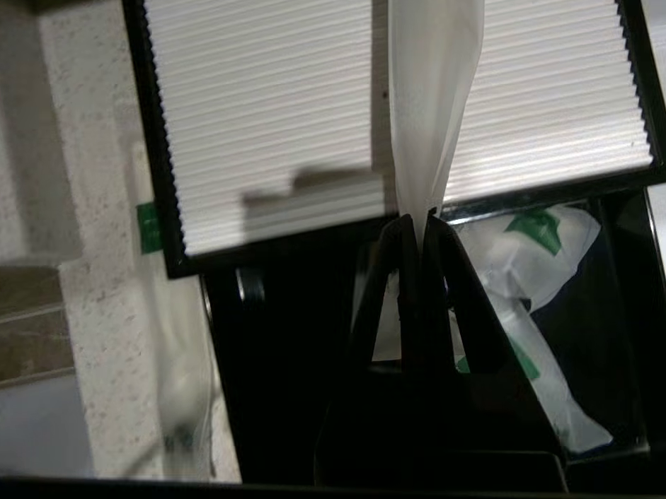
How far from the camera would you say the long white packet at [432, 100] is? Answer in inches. The camera is 5.4 inches from the long white packet at [432, 100].
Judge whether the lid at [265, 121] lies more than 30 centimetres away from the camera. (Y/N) N
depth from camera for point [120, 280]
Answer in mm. Approximately 281 millimetres.
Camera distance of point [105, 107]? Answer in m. About 0.295 metres.
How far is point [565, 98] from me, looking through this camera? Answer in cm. The camera is 19.1 centimetres from point [565, 98].
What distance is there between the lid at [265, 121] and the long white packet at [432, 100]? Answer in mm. Around 87 millimetres.
